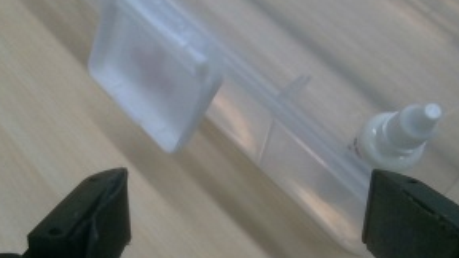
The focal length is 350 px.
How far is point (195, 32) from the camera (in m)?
0.132
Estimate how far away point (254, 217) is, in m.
0.212
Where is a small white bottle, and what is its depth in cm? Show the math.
Position in the image: (389, 144)
Endpoints: (374, 117), (422, 146)
Size in pixels = √((422 - 374)² + (146 - 117)²) = 56 px
True size ≈ 2.6 cm
Depth = focal length · true size / size in pixels = 350 · 2.6 / 56 = 16.2 cm
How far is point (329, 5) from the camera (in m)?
0.250
